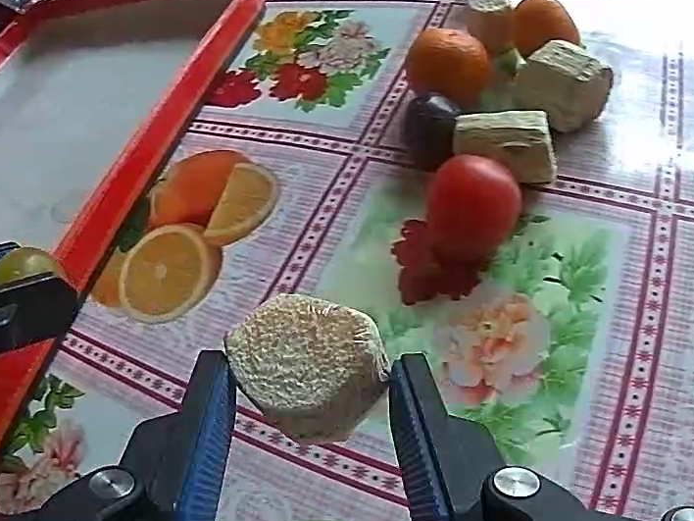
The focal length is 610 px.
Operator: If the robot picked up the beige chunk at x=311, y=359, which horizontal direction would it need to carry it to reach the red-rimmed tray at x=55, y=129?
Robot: left
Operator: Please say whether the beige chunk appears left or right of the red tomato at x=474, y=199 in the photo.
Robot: left
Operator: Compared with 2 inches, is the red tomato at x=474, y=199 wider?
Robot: no
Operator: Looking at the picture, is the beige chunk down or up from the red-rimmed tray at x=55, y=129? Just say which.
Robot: down
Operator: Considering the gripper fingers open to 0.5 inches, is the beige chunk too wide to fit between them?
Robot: yes
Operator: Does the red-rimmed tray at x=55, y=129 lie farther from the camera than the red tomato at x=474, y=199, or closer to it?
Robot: farther
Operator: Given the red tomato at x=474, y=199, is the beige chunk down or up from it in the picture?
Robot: down
